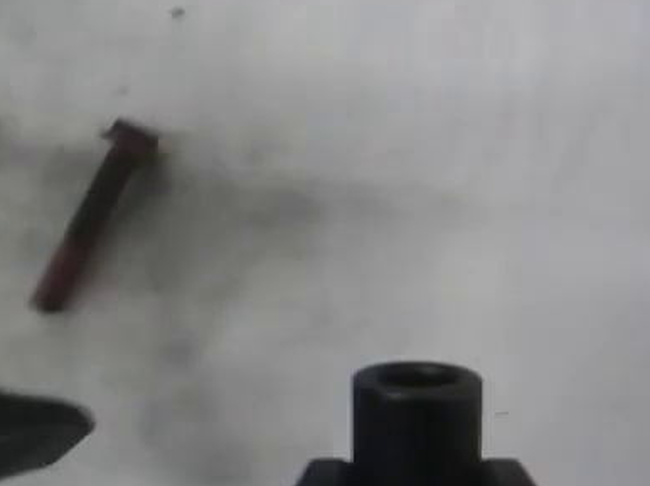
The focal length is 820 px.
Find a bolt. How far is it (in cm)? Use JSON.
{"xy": [135, 147], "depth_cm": 29.4}
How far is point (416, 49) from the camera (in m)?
0.300
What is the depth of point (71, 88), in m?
0.304
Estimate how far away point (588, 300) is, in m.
0.284
